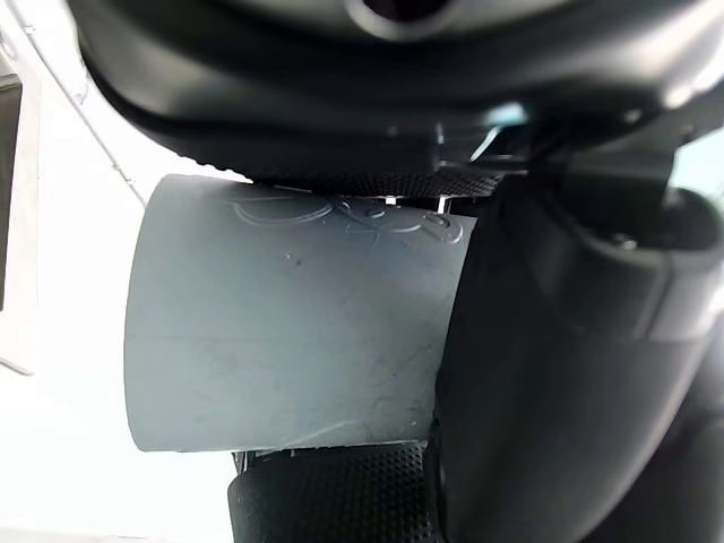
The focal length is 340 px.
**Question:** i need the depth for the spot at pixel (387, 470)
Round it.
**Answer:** It's about 0.10 meters away.

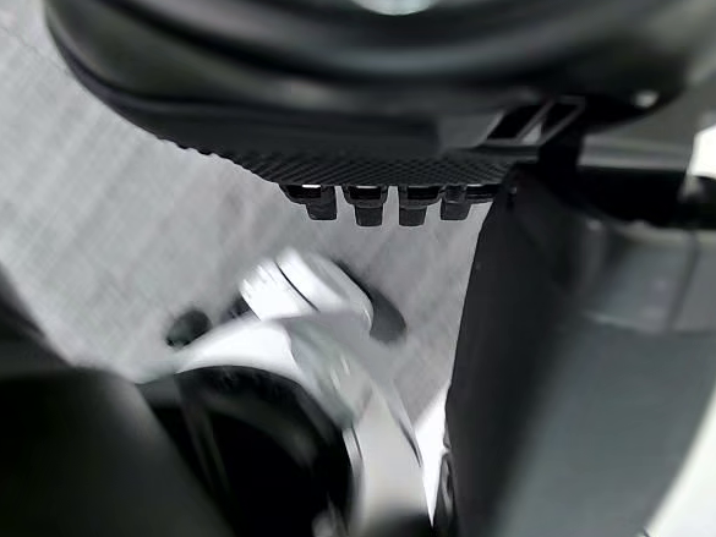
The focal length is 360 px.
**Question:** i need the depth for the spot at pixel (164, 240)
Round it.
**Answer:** It's about 0.58 meters away.

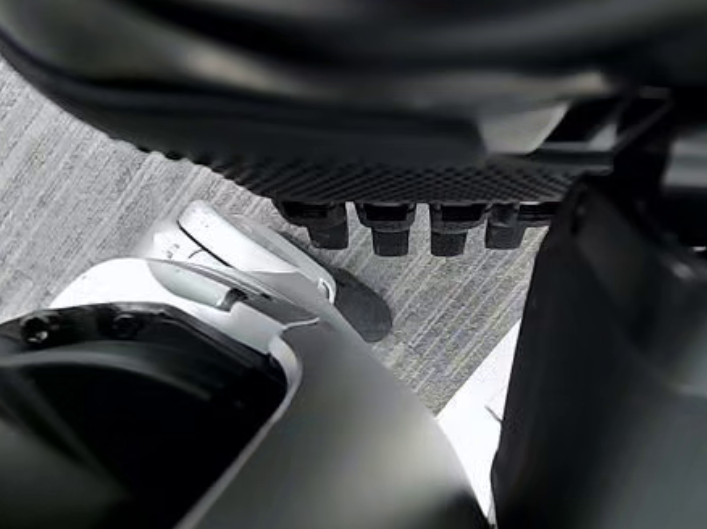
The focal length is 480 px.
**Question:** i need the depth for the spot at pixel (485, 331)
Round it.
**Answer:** It's about 0.62 meters away.

